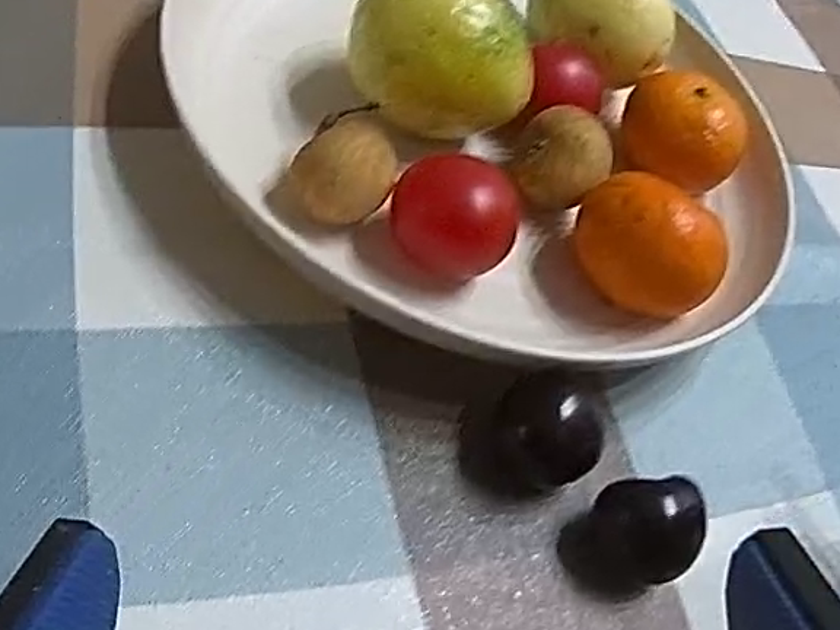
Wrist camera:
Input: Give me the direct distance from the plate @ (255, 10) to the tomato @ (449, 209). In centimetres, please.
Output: 13.3 centimetres
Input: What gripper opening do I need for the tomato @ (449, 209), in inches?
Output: 1.6 inches
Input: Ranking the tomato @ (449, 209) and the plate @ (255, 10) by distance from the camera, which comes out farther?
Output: the plate
